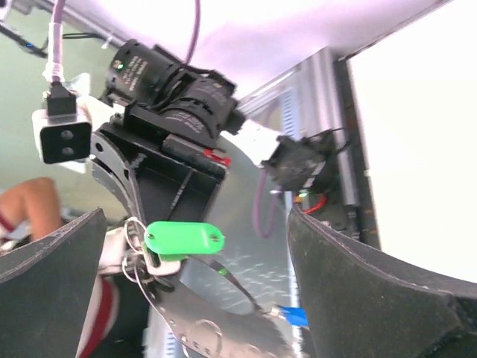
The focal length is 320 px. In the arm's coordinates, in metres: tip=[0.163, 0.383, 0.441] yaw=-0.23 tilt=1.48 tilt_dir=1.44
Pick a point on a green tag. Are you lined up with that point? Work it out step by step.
Green tag: pixel (175, 238)
Going straight down, the gripper lands at: (462, 311)
Gap right in the image ≈ -0.044 m
Gap up in the image ≈ 0.006 m
Image right, in the arm's axes = (cos(yaw), sin(yaw)) = (cos(-0.23), sin(-0.23)) = (0.974, -0.228)
Image up, in the arm's axes = (-sin(yaw), cos(yaw)) = (0.228, 0.974)
Move = gap right × image right + gap up × image up = -0.044 × (0.974, -0.228) + 0.006 × (0.228, 0.974) = (-0.041, 0.016) m
New position = tip + move = (0.163, 0.383) + (-0.041, 0.016) = (0.122, 0.399) m
Distance to move = √((-0.041)² + 0.016²) = 0.044 m
Lined up (within 0.02 m)? 0.044 ≥ 0.02, so no
